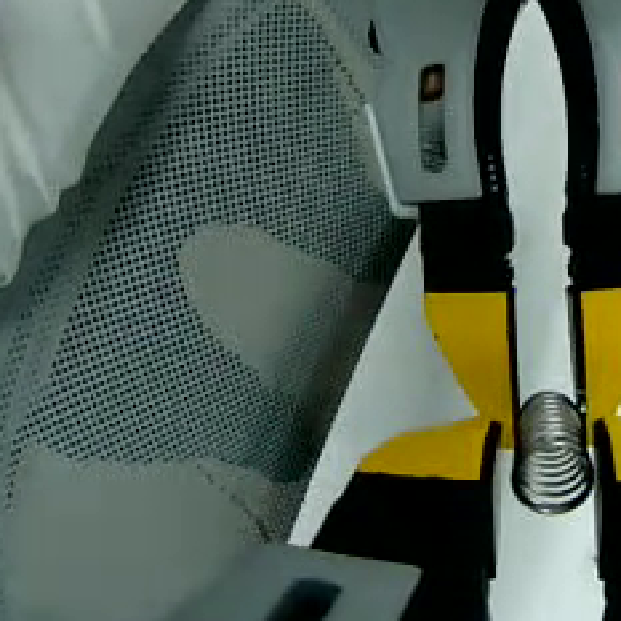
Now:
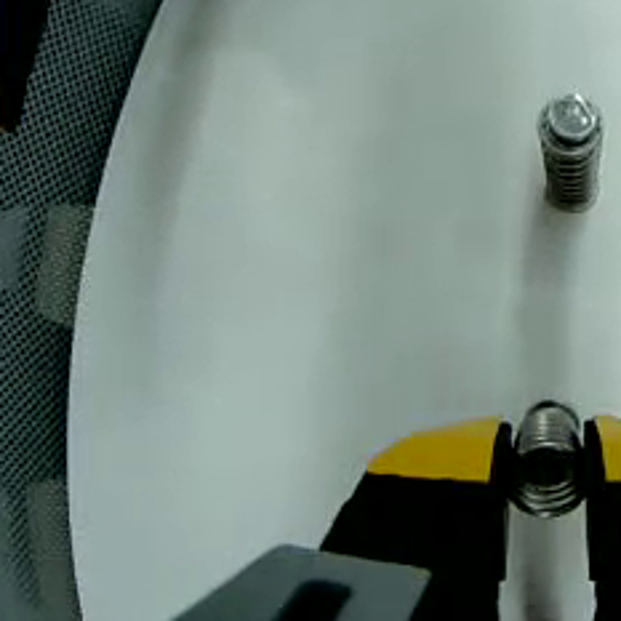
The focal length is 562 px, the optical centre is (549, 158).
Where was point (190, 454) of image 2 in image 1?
hidden
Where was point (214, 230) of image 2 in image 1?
[531, 323]
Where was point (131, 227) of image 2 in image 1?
hidden
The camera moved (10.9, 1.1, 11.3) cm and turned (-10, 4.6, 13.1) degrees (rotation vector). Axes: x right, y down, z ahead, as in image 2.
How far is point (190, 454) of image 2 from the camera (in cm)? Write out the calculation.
In image 1: hidden, so can't triangulate
Depth by eye ≈ 15.6 cm
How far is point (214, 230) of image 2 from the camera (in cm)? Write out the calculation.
In image 1: (531, 323)
Lens distortion: too large to triangulate
Depth by eye ≈ 18.7 cm
